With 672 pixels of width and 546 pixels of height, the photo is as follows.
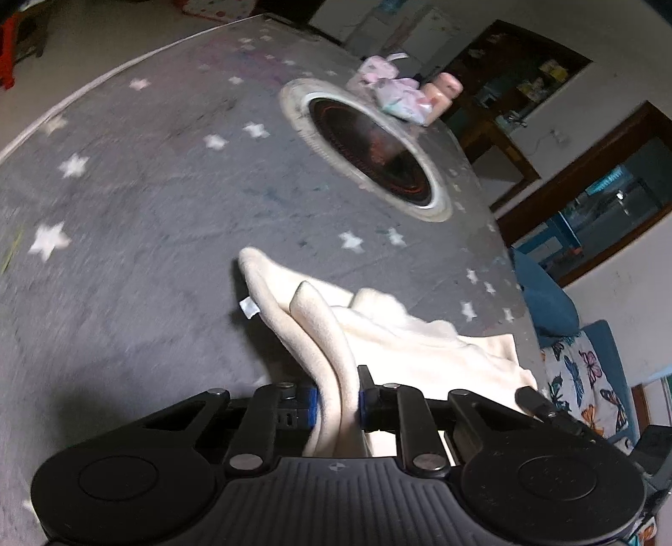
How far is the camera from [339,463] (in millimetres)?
59

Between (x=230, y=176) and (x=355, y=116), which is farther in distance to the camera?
(x=355, y=116)

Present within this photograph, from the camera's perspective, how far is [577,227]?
117.30 inches

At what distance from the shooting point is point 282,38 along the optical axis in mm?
559

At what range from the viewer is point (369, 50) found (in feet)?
11.98

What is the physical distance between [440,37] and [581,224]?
3.03 metres

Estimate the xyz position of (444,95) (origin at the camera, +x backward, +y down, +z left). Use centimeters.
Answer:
(-63.9, -43.2, -25.8)

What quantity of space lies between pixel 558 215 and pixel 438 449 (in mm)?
3225

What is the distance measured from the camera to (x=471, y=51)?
346.4 cm

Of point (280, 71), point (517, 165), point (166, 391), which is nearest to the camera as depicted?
point (166, 391)

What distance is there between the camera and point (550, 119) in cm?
210.2

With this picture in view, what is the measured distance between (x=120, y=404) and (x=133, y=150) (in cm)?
18.2

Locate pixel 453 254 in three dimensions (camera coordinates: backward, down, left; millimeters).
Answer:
(-392, -26, -154)

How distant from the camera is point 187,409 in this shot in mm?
77

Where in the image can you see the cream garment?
[421,341]

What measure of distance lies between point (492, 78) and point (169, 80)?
4354 millimetres

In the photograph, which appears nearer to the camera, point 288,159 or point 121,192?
point 121,192

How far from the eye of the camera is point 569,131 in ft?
6.21
